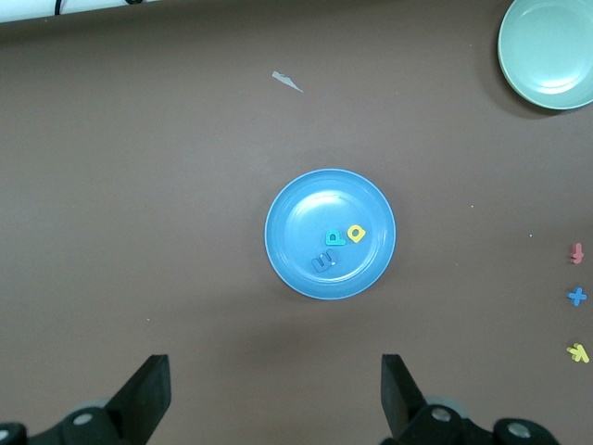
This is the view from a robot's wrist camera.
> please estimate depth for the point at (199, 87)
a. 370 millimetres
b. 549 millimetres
b
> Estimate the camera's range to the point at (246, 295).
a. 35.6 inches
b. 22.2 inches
b
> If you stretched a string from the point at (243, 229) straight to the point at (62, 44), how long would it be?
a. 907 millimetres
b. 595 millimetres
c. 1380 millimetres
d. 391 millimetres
d
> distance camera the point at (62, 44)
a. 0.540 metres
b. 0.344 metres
a
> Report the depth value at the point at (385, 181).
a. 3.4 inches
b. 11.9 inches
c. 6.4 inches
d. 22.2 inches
d
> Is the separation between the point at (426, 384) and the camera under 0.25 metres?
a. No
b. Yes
a
